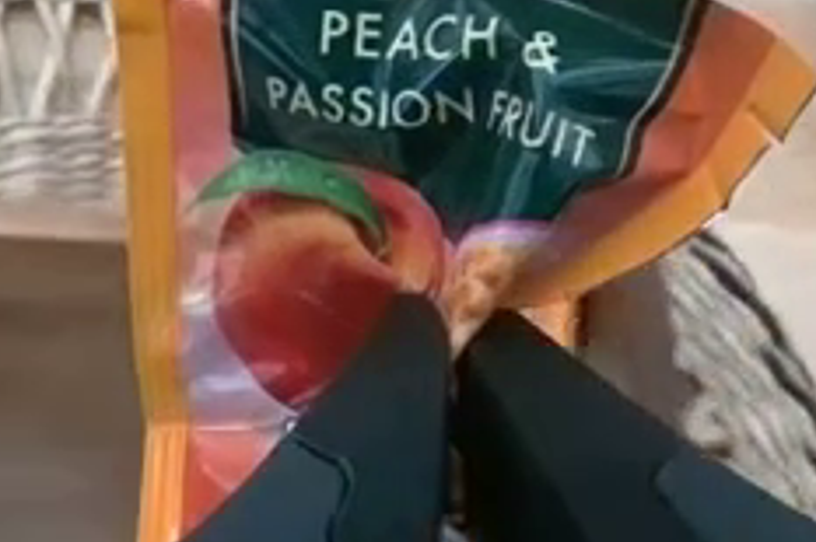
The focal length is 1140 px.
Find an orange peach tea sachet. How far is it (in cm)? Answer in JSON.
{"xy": [450, 117], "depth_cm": 10.9}
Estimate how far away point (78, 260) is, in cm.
22.8
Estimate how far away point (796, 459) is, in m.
0.267
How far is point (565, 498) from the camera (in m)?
0.068
